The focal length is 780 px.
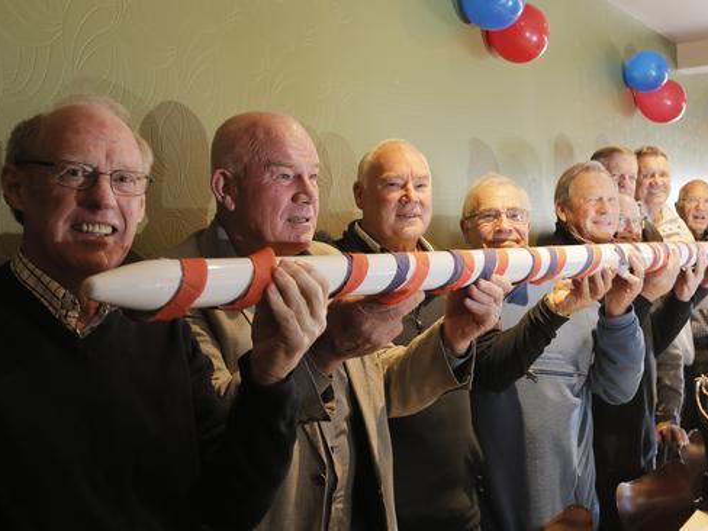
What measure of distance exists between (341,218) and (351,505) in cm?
112

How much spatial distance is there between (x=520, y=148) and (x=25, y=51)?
2266mm

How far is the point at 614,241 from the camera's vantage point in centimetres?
230

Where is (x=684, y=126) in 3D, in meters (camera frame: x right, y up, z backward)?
(2.23, 0.93, -5.24)

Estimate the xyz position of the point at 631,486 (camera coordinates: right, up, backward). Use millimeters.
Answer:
(641, -511, -1797)

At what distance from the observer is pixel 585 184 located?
2.23 meters

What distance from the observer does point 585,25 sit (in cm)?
386

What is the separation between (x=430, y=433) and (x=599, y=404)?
3.16 ft

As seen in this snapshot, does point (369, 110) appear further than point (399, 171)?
Yes

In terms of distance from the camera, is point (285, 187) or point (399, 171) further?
point (399, 171)

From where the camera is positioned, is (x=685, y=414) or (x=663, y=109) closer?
(x=685, y=414)

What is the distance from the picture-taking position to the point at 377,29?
2.46 metres

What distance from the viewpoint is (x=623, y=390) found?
6.65 feet

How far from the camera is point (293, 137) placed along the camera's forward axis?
4.62 feet

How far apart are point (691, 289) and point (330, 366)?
149 centimetres

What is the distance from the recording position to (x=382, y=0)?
8.15 ft

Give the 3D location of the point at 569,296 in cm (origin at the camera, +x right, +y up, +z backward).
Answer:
(46, -7, -166)

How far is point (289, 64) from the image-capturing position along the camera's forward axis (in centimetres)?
210

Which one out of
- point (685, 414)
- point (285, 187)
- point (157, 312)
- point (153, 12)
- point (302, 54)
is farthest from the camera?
point (685, 414)

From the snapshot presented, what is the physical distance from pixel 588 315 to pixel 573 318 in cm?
5

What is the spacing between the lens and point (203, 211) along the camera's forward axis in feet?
6.04

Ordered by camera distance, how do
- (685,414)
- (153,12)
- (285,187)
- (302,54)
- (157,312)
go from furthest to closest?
(685,414), (302,54), (153,12), (285,187), (157,312)

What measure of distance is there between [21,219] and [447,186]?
189 cm
